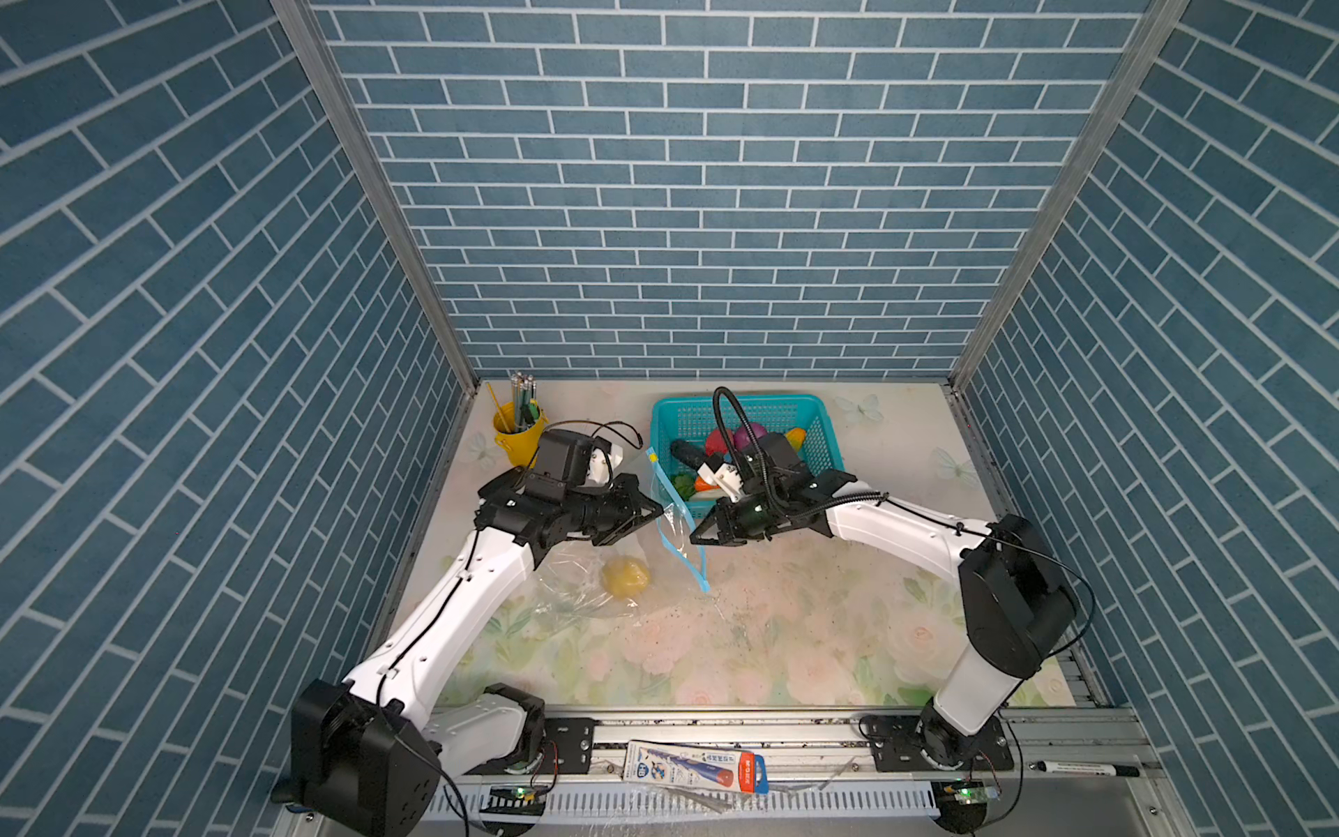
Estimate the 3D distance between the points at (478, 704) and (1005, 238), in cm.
116.8
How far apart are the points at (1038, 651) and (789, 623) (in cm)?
45.6
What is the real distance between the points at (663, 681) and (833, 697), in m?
0.27
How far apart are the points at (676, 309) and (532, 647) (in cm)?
71.5
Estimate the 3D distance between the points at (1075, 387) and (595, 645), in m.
0.94
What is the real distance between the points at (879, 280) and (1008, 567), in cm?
69.4
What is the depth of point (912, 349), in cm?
121.1
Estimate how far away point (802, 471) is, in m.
0.71
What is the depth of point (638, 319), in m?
1.14
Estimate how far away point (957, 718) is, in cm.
63.1
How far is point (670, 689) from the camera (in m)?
0.80
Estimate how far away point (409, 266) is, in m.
0.99
